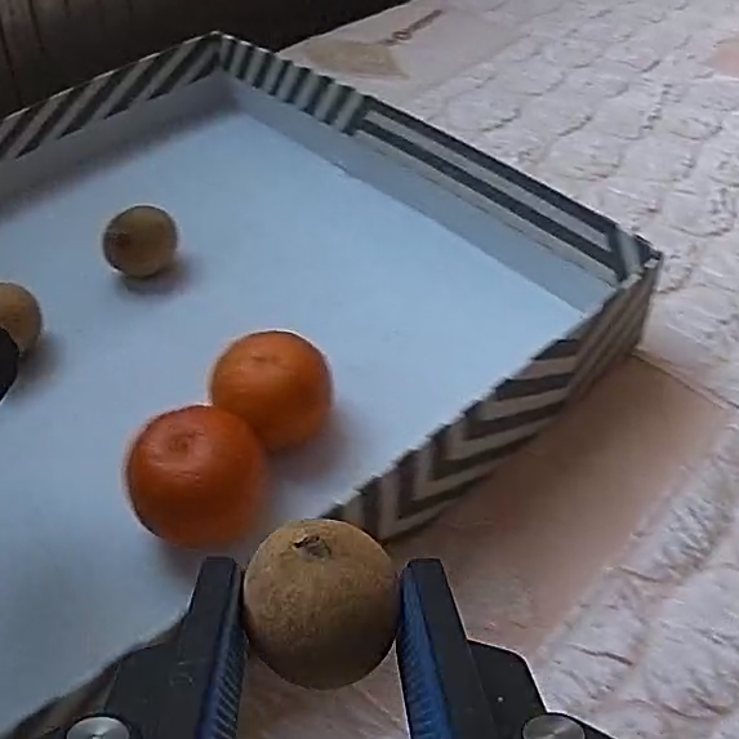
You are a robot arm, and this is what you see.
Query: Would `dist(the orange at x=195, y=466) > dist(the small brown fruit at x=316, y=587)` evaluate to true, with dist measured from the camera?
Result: Yes
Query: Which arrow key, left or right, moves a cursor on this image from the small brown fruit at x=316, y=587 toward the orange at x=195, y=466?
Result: Left
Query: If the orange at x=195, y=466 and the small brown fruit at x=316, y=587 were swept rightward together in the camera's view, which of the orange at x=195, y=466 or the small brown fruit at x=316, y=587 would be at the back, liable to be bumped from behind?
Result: The orange
